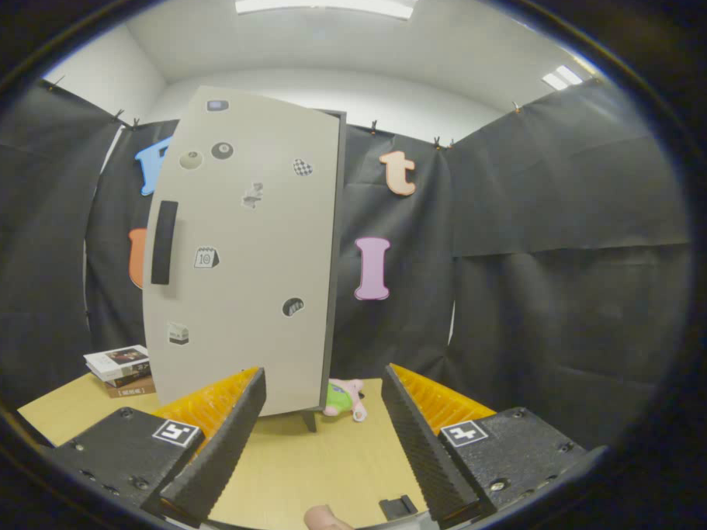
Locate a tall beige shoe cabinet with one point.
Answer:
(251, 254)

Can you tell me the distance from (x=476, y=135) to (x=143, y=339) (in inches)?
77.20

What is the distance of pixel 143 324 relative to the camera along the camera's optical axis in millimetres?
765

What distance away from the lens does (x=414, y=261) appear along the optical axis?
1.21 m

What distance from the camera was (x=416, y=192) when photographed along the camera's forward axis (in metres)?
1.23

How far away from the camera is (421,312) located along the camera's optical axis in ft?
3.96

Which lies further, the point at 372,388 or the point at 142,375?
the point at 372,388

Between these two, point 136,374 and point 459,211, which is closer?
point 136,374

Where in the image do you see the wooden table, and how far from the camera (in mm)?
(313, 462), 393 mm

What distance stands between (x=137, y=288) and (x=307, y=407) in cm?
89.2

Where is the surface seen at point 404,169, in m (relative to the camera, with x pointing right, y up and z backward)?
(0.278, 0.569, -1.226)

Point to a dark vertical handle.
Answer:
[164, 242]

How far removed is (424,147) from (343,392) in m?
1.42

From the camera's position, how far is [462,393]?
3.358 ft

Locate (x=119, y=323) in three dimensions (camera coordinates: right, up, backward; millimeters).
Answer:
(-1007, -278, -727)

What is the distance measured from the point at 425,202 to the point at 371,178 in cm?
31.2

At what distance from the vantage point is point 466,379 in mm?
1026

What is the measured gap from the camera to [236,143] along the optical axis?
1.306ft

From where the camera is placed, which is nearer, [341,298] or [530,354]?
[530,354]

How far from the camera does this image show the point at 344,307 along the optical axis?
3.620 feet
